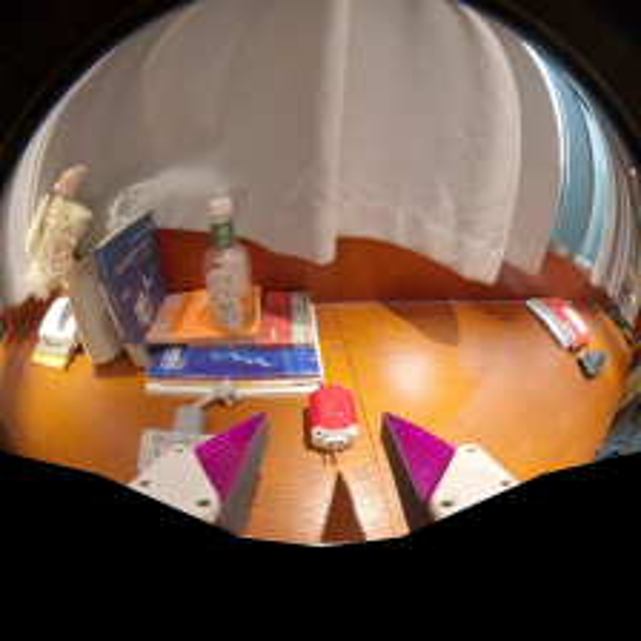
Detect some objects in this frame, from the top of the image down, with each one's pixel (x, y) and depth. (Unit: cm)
1. glass bottle: [227, 264], 31.0 cm
2. blue book: [127, 264], 29.8 cm
3. orange book: [187, 319], 40.4 cm
4. blue book: [170, 361], 35.8 cm
5. red plug adapter: [333, 419], 27.5 cm

